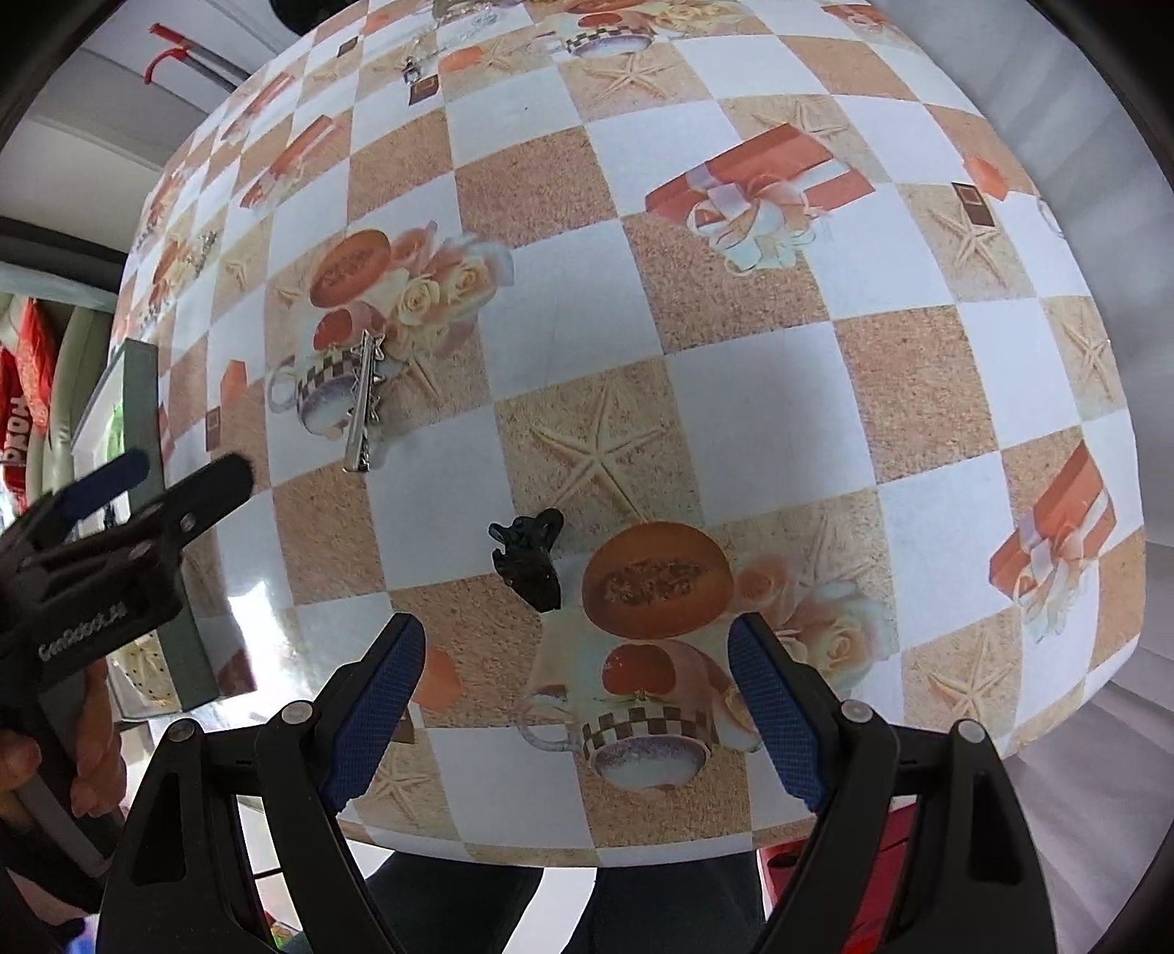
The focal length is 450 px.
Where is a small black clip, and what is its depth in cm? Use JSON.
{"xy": [523, 564], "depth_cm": 14.7}
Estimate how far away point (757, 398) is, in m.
0.146
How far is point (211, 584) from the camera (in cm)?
21.4
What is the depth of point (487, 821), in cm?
16.7
